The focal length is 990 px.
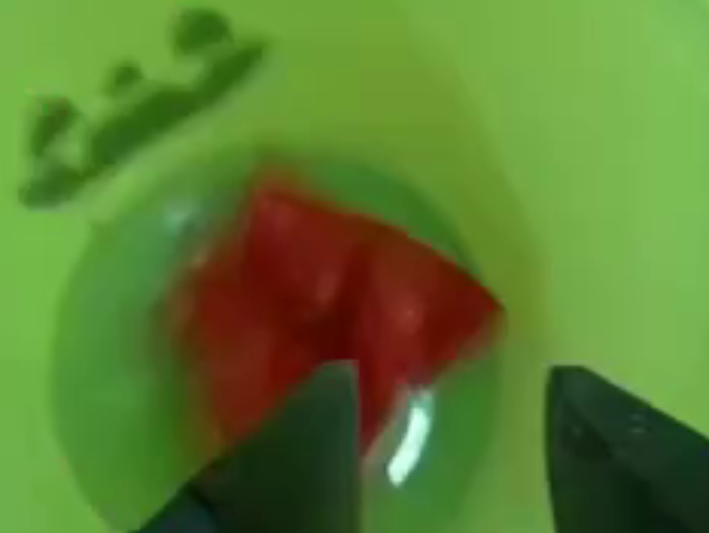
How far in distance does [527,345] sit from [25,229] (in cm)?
12.3

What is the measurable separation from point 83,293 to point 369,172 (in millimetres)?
74

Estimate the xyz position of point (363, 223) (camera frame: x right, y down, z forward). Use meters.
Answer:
(0.002, -0.010, 0.223)

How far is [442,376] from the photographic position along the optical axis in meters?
0.242

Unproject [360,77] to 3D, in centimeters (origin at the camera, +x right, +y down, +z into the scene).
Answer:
(0.1, -3.9, 20.3)

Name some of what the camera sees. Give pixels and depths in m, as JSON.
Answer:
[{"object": "red candy", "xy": [311, 300], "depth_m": 0.214}]

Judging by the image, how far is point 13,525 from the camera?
164 mm

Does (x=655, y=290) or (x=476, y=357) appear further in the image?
(x=476, y=357)

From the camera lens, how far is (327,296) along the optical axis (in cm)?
21.5

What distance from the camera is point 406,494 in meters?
0.239

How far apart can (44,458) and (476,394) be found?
10.3 centimetres

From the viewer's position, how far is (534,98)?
0.186m

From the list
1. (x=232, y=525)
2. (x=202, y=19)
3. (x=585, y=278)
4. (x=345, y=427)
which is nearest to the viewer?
(x=232, y=525)

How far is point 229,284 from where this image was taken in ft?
0.719

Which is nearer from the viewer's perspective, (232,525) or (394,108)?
(232,525)

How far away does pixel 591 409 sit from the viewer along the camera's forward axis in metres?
0.093

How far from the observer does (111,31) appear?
165 millimetres

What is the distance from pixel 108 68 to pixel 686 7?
0.098m
